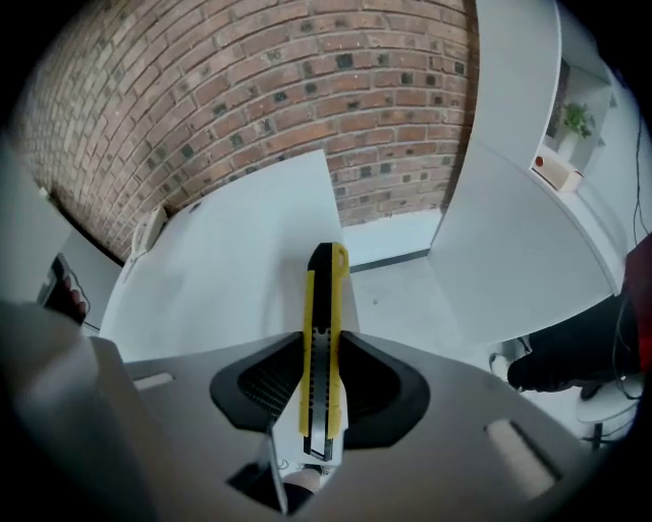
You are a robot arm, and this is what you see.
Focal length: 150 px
If I'm looking through this camera, how far away is the yellow utility knife @ (326, 274)? [millimetres] Format: JSON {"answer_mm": 117}
Find the depth of the surface at (248, 168). [millimetres] Format: JSON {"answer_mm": 446}
Is the separation between the surface at (375, 250) and the camera under 510 mm? Format: JSON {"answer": false}
Looking at this photo, what's the depth of the surface at (312, 302)? [millimetres] Format: JSON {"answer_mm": 111}
Estimate depth: the surface at (337, 322). [millimetres] Format: JSON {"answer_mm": 105}
Order the surface at (315, 331) and the surface at (349, 162) by distance to the camera: which is closest? Format: JSON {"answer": "surface at (315, 331)"}
Camera-to-surface at (319, 382) range? [millimetres] Format: JSON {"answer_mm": 94}
